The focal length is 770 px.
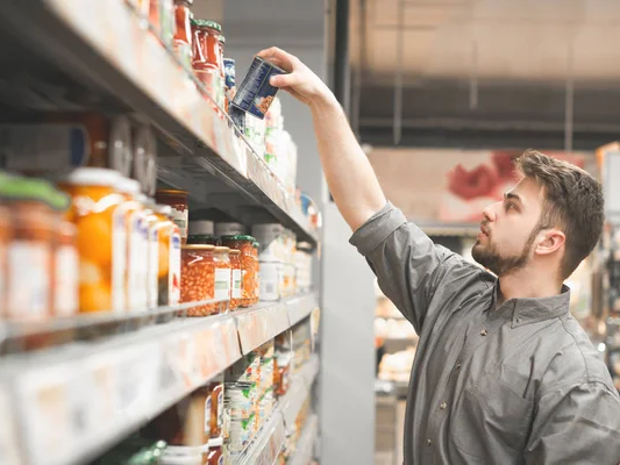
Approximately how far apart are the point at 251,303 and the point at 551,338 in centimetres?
82

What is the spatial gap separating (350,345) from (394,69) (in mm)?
5192

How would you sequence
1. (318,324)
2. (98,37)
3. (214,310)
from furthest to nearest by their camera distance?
(318,324) > (214,310) > (98,37)

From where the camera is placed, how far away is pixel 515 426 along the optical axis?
2.00m

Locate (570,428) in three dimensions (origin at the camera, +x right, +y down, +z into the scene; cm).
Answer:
(63, 47, 186)

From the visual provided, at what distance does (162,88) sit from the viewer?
102 centimetres

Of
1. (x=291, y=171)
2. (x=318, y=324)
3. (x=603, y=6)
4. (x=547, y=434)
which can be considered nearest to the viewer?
(x=547, y=434)

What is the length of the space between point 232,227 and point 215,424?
3.16 feet

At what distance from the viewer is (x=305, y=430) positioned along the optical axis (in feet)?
12.7

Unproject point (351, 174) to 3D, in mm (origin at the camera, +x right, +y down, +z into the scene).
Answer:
(126, -173, 2318)

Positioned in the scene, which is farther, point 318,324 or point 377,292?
point 377,292

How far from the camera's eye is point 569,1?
6.49 m

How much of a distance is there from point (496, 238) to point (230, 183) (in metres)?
0.80

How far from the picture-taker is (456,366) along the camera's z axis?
2.15 meters

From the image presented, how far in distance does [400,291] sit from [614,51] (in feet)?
22.3

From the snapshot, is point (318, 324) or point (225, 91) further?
point (318, 324)

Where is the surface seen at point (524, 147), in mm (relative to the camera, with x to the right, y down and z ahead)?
(3112, -1243, 11205)

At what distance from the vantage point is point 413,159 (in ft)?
26.6

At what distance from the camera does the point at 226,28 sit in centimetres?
441

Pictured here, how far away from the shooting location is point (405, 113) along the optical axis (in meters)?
11.0

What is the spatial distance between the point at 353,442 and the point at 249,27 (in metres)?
2.62

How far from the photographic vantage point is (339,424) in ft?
15.9
